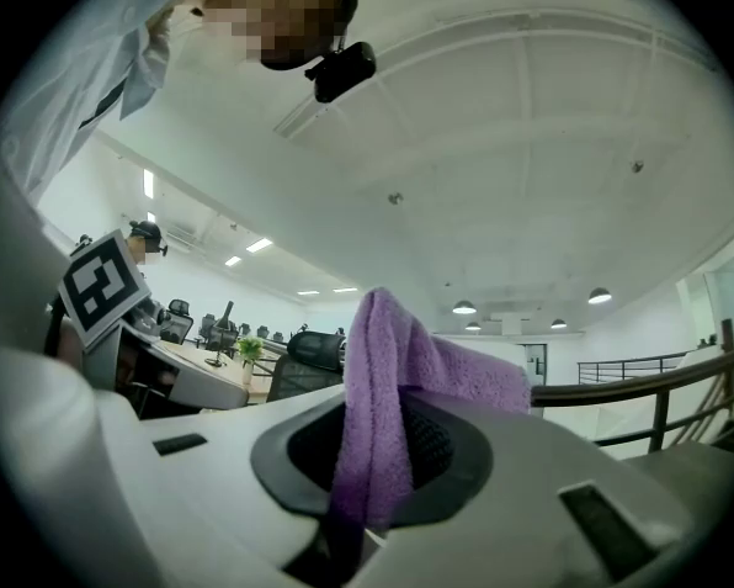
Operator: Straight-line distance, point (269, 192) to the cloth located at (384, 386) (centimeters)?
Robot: ~242.2 cm
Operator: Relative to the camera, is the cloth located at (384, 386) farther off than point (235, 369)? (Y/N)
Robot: N
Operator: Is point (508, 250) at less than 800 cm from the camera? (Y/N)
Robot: Y
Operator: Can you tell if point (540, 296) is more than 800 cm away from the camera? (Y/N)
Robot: N
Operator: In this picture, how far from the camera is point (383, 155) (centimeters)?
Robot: ~221.1 cm
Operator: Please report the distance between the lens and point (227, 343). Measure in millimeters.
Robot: ~2842 mm
